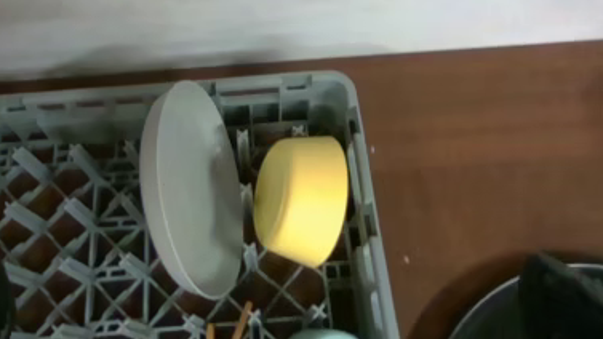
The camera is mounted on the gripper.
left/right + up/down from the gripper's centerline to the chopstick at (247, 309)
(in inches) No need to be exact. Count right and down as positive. (-1, 12)
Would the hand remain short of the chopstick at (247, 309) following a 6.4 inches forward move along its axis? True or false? true
